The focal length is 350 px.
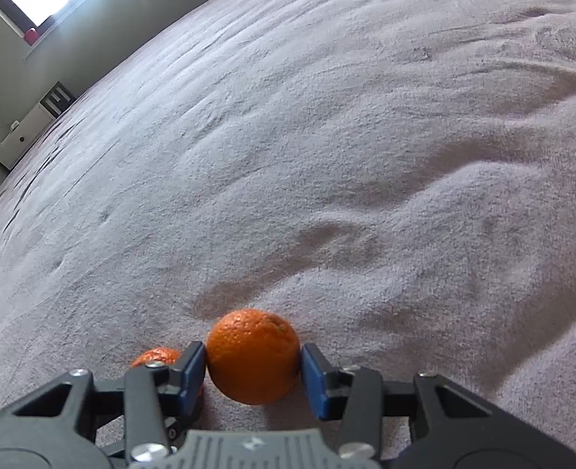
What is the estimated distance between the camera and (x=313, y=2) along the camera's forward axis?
524mm

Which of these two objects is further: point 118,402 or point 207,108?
point 207,108

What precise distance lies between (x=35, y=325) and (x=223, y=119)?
32.8cm

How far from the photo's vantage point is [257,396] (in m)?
0.13

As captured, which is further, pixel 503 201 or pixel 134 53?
pixel 134 53

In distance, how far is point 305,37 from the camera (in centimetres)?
42.0

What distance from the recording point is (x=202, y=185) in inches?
12.10

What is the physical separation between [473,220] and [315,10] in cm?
47.8

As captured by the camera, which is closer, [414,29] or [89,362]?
[89,362]

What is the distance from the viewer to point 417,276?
168 millimetres

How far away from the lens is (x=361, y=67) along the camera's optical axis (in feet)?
1.01

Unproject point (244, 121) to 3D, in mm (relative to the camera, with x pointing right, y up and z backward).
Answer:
(-43, 115, -344)

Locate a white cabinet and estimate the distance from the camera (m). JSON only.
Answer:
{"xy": [29, 134], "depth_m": 1.478}

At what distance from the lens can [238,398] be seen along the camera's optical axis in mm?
130

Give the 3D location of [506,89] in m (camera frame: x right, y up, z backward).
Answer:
(0.163, 0.110, -0.209)

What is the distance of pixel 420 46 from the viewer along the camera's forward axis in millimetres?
288

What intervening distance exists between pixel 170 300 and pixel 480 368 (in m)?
0.21

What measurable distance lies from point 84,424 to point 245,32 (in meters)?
0.66
